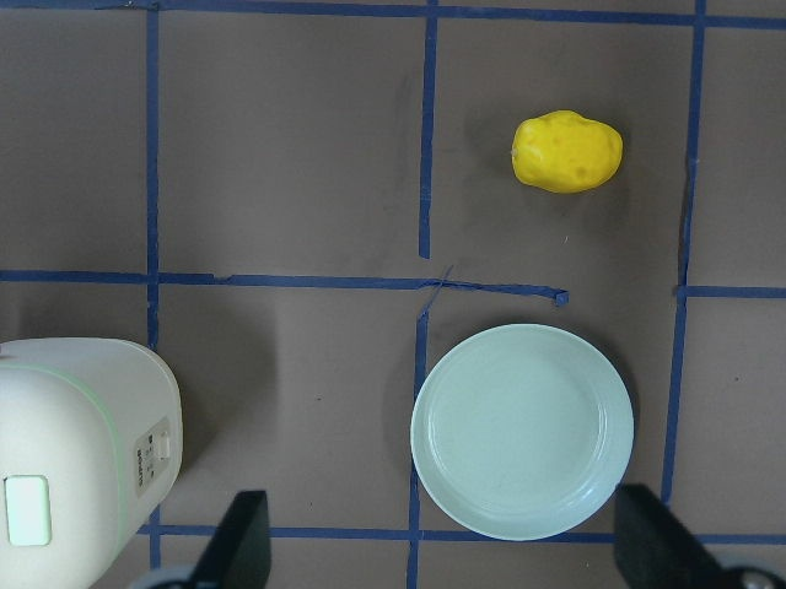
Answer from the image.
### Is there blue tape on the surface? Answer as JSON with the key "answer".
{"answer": "yes"}

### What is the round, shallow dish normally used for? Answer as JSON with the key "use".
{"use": "serving or holding food"}

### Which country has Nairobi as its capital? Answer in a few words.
Kenya

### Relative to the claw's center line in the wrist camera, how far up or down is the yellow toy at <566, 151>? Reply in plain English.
You need 14.4 cm up.

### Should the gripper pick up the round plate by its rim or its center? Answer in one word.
Rim

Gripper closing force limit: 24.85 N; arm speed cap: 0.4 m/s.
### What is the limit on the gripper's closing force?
24.85 N

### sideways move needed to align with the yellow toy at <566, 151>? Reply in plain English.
Estimate: 12.3 cm right.

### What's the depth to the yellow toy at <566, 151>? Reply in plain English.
About 45.1 cm from the camera.

